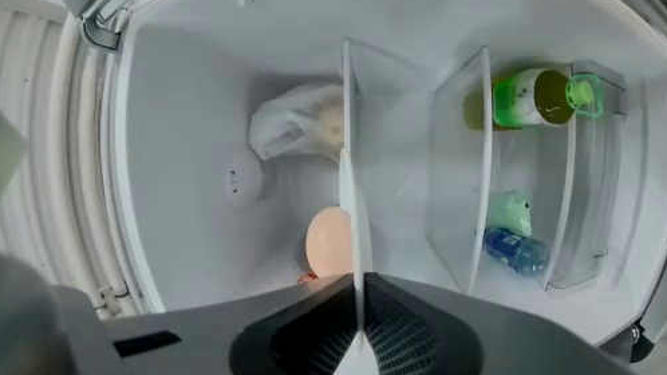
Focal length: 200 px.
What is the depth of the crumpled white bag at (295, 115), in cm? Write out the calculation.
Actual size ≈ 12.9 cm
Edge pixels: (295, 87), (295, 154)
Apparent size = 154 − 87 = 67 px
Depth = focal length × actual size ÷ apparent size = 200 × 12.9 ÷ 67 = 38.5 cm
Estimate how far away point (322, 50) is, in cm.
27.0
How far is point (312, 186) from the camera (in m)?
0.560
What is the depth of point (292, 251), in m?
0.474
